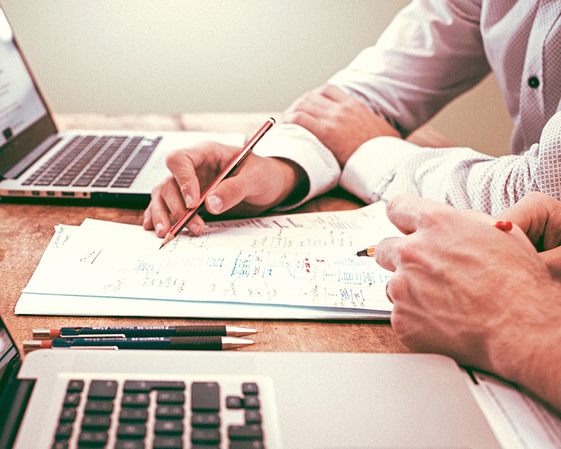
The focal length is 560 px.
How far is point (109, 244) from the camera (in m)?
0.410
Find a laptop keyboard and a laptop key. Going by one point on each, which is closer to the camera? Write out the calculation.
Laptop keyboard: at (96, 162), depth ≈ 52.2 cm
Laptop key: at (152, 386), depth ≈ 27.6 cm
Depths: 27.6 < 52.2
Closer to the camera: laptop key
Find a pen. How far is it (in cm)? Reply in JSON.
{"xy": [141, 344], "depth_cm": 31.6}
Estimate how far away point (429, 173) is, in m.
0.473
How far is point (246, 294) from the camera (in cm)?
35.9
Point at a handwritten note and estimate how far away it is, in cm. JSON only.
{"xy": [226, 262], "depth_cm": 39.1}
